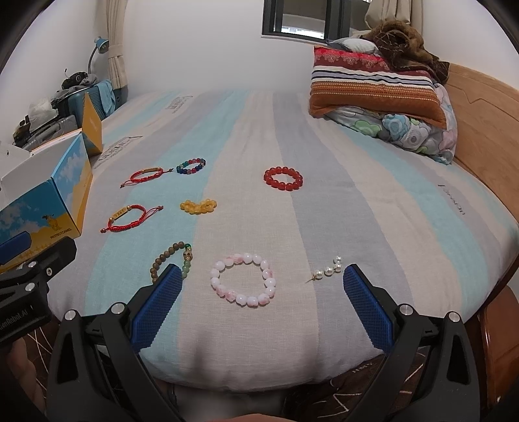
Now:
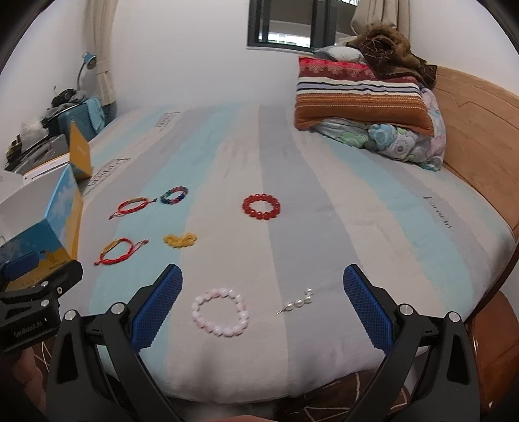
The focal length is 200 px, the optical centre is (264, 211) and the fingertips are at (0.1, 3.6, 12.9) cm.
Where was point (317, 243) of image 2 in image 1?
[341, 214]
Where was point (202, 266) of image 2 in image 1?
[223, 232]
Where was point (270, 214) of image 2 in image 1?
[293, 185]
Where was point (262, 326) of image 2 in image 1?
[290, 295]
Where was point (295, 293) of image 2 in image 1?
[324, 261]
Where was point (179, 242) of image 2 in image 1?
[197, 208]
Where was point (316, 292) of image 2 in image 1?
[345, 261]
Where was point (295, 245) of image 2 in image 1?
[320, 215]
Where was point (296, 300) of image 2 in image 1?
[326, 268]
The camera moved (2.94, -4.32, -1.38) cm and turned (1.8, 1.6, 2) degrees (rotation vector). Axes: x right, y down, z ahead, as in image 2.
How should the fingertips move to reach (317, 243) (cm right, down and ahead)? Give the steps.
In image 1: (341, 214)
Lens distortion: small
With the camera's turn undone = (341, 214) rotated by (-1.8, -1.6, -2) degrees = (335, 218)
Disparity in y = 218 - 243 = -25 px
Pixels from centre = 218 - 211 = 7 px
Depth = (focal length * move down - pixels from centre * move ahead) / disparity = (200 * (-4.32) - 7 * (-1.38)) / (-25) = (-864 - (-9.66)) / (-25) = -854.34 / (-25) = 34.2 cm
Right of the camera: about 9.2 cm
Down from the camera: about 5.6 cm
From the fingertips = (right, down, depth) - fingertips = (9.2, 5.6, 34.2) - (0.1, 3.6, 12.9) = (9.1, 2.0, 21.3) cm
Between the fingers? no
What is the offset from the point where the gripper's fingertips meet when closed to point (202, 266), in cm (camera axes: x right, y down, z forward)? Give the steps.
In image 1: (223, 232)
Lens distortion: too large to triangulate
Estimated depth: about 28.4 cm
Right of the camera: about -9.4 cm
Down from the camera: about 8.3 cm
From the fingertips = (right, down, depth) - fingertips = (-9.4, 8.3, 28.4) - (0.1, 3.6, 12.9) = (-9.5, 4.7, 15.5) cm
Between the fingers? no
